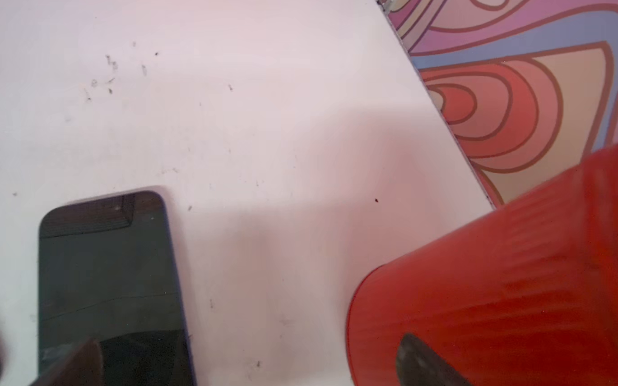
Q: What's the distance to the point at (360, 101) from the camera position?
(A) 15.0cm
(B) 62.0cm
(C) 30.5cm
(D) 126.2cm
A: C
Q: What depth would a depth sensor at the camera report for the point at (308, 334)?
(A) 31.2cm
(B) 19.0cm
A: B
Q: Checking: how far is the point at (417, 11) from my camera right now?
(A) 81.9cm
(B) 41.1cm
A: B
